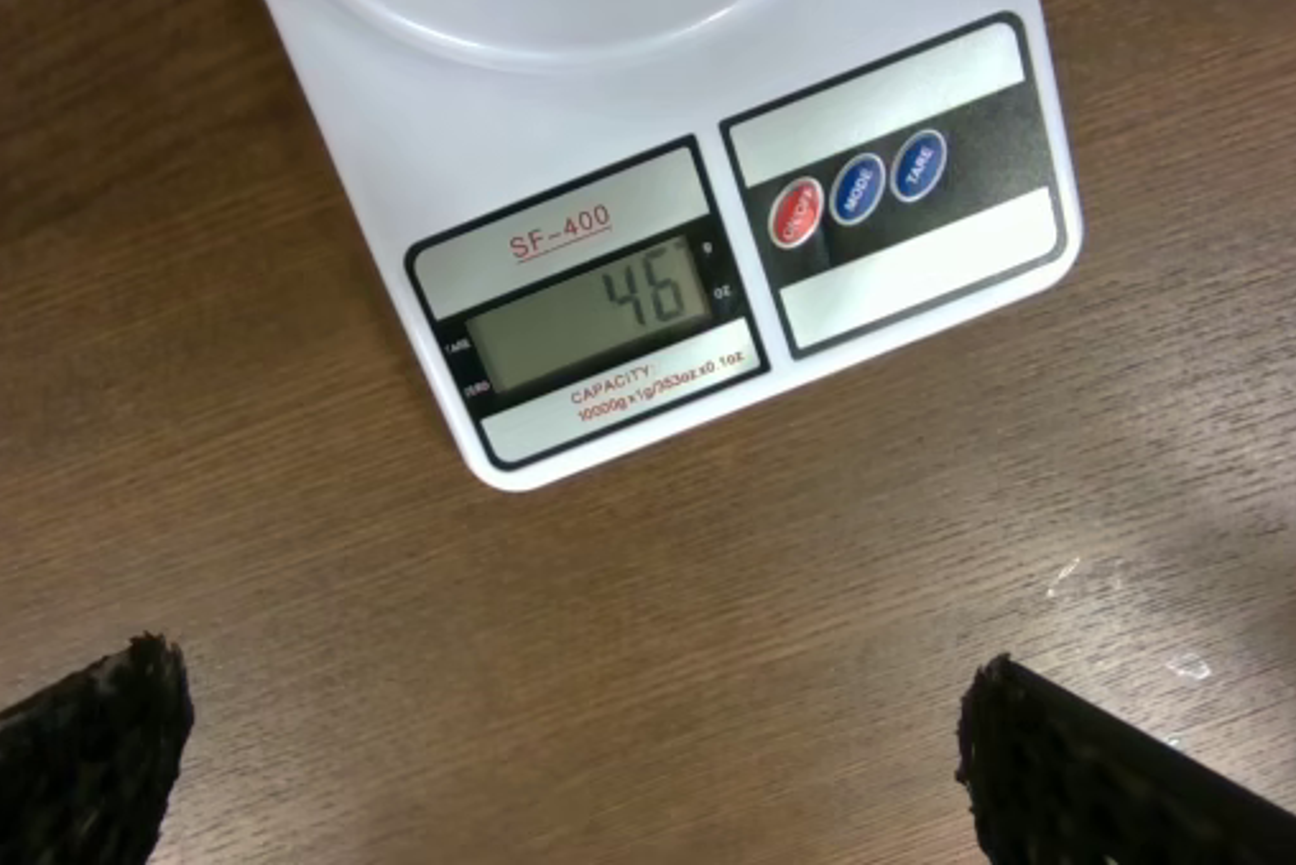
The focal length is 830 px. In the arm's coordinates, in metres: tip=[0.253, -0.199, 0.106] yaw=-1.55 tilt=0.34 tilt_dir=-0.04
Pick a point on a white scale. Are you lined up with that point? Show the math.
White scale: at (743, 228)
Where the gripper would land: (576, 487)
Offset right in the picture ≈ 0.035 m
Offset up in the picture ≈ 0.063 m
Picture right, in the arm's axes = (cos(yaw), sin(yaw)) = (cos(-1.55), sin(-1.55)) = (0.021, -1.000)
Picture up, in the arm's axes = (-sin(yaw), cos(yaw)) = (1.000, 0.021)
Move = offset right × picture right + offset up × picture up = 0.035 × (0.021, -1.000) + 0.063 × (1.000, 0.021) = (0.064, -0.034) m
Target = tip + move = (0.253, -0.199) + (0.064, -0.034) = (0.317, -0.233) m
Distance to move = √(0.064² + (-0.034)²) = 0.072 m
Lined up (within 0.02 m)? 0.072 ≥ 0.02, so no
